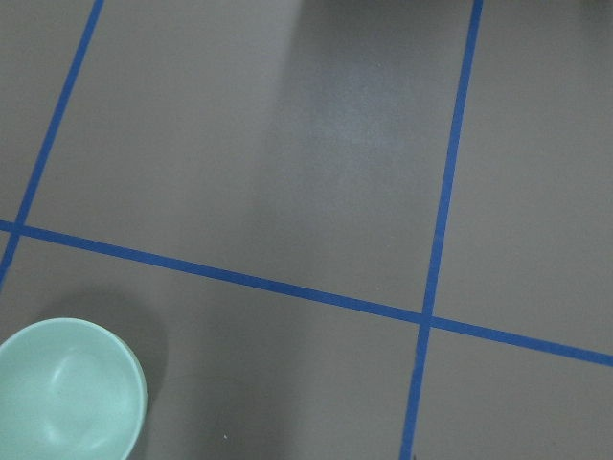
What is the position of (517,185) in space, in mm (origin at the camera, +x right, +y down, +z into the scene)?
(212, -43, 445)

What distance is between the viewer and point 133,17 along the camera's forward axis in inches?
18.72

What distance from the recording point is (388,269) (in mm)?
427

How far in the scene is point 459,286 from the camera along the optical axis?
425mm

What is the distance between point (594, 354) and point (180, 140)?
0.45 metres

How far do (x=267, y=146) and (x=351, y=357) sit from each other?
0.732ft

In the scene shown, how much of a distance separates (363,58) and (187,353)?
347 millimetres

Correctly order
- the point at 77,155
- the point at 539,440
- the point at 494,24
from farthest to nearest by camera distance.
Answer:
the point at 494,24
the point at 77,155
the point at 539,440

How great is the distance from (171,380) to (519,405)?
1.050ft

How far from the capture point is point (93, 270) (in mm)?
424

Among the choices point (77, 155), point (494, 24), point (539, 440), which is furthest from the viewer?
point (494, 24)

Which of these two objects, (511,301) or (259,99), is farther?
(259,99)

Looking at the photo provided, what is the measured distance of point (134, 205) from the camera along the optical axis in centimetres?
43.6

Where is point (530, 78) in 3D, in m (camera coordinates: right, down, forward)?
(0.237, -0.159, 0.467)

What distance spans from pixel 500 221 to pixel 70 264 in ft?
1.38

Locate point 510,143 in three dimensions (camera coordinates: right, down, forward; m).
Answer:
(0.210, -0.087, 0.453)

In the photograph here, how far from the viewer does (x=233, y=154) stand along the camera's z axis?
448mm

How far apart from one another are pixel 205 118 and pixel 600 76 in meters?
0.42

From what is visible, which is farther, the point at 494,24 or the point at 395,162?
the point at 494,24

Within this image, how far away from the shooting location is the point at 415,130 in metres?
0.46

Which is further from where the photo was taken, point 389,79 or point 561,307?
point 389,79

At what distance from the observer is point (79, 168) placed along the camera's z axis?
1.453 feet

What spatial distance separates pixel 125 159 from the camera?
0.45 m
